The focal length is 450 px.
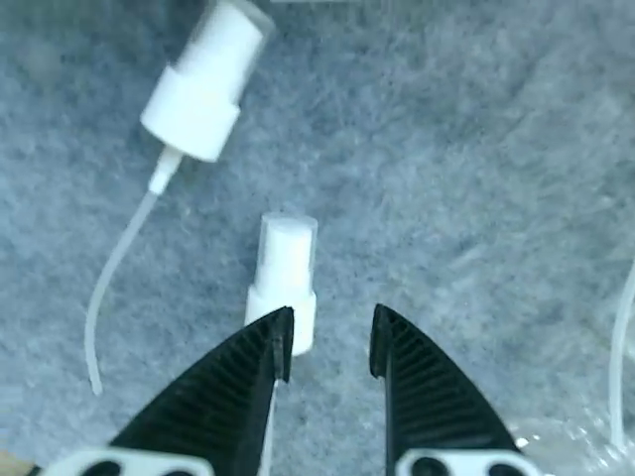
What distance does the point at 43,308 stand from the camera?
15.9cm

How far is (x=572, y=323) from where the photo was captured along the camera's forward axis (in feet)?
0.507

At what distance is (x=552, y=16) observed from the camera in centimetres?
12.5

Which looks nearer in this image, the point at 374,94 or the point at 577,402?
the point at 374,94

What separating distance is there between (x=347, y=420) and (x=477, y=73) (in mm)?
129

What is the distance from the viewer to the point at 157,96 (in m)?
0.119

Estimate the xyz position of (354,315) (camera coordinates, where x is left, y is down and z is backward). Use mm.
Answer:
(-9, 27, -156)

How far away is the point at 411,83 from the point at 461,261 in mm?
59

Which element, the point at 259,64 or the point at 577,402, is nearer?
the point at 259,64

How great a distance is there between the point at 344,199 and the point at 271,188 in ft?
0.078

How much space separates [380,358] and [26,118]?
0.129 meters

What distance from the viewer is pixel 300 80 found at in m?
0.133

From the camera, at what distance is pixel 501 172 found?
13.9 centimetres

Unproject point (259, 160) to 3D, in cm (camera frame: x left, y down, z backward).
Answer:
(2.2, -2.5, -14.1)

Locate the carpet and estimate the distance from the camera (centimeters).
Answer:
(476, 198), 14.2 centimeters

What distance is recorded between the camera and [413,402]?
0.090 m

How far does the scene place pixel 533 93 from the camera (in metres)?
0.132

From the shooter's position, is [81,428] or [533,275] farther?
[81,428]
